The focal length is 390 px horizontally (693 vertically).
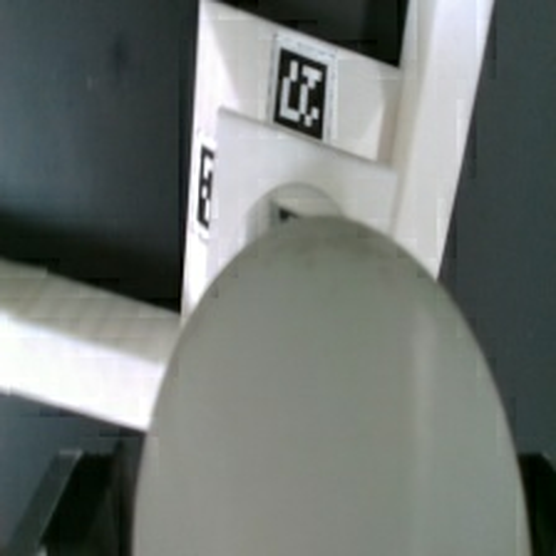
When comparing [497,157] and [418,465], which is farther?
[497,157]

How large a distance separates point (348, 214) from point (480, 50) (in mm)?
66

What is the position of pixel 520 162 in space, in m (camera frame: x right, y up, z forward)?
(0.111, 0.029, 0.184)

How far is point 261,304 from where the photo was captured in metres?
0.06

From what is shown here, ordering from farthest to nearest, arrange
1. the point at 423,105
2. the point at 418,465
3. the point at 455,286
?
the point at 455,286, the point at 423,105, the point at 418,465

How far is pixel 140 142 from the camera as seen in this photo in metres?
0.18

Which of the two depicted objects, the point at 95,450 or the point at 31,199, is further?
the point at 95,450

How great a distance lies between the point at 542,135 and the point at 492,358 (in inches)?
2.60

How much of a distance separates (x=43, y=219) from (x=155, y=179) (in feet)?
0.17

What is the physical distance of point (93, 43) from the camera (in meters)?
0.17

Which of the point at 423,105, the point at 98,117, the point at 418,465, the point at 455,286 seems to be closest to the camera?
the point at 418,465

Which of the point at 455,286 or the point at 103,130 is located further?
the point at 455,286

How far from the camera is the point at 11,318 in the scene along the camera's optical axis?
160 millimetres

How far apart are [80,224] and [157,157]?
4.1 cm

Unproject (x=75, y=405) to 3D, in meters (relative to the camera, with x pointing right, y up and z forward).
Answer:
(-0.088, -0.032, 0.168)

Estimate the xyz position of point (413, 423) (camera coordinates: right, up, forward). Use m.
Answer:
(0.020, -0.013, 0.060)

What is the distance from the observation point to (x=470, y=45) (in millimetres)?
143

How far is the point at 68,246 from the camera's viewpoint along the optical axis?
185 mm

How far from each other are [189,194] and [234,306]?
117mm

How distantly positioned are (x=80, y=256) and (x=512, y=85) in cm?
20.3

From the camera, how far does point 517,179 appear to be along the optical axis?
0.609ft

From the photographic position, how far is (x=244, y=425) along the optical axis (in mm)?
59

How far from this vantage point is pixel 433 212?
0.16 m
